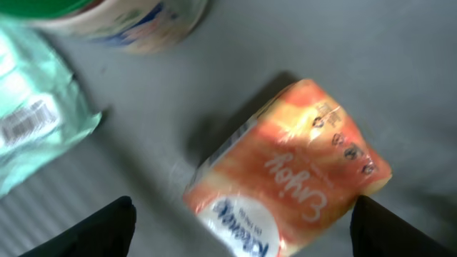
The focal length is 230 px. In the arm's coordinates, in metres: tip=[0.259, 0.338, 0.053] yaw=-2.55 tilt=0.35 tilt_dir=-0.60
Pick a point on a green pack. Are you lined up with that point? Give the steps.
Green pack: at (48, 120)
Where the gripper would land: (227, 211)
Error right in the image ≈ -0.088 m
Error up in the image ≈ 0.034 m
Image right, in the arm's axes = (cos(yaw), sin(yaw)) = (cos(-2.55), sin(-2.55)) = (-0.830, -0.558)
Image up, in the arm's axes = (-sin(yaw), cos(yaw)) = (0.558, -0.830)
Move = error right * image right + error up * image up = -0.088 * (-0.830, -0.558) + 0.034 * (0.558, -0.830) = (0.092, 0.021) m
Target = tip + move = (0.259, 0.338) + (0.092, 0.021) = (0.351, 0.359) m
Length of the move = sqrt(0.092^2 + 0.021^2) = 0.094 m
Lined up (within 0.02 m)? 0.094 >= 0.02, so no
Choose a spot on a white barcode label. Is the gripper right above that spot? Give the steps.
White barcode label: at (32, 121)
Where the gripper would land: (227, 211)
Error right in the image ≈ -0.094 m
Error up in the image ≈ 0.033 m
Image right, in the arm's axes = (cos(yaw), sin(yaw)) = (cos(-2.55), sin(-2.55)) = (-0.830, -0.558)
Image up, in the arm's axes = (-sin(yaw), cos(yaw)) = (0.558, -0.830)
Move = error right * image right + error up * image up = -0.094 * (-0.830, -0.558) + 0.033 * (0.558, -0.830) = (0.096, 0.025) m
Target = tip + move = (0.259, 0.338) + (0.096, 0.025) = (0.355, 0.363) m
Length of the move = sqrt(0.096^2 + 0.025^2) = 0.099 m
Lined up (within 0.02 m)? 0.099 >= 0.02, so no
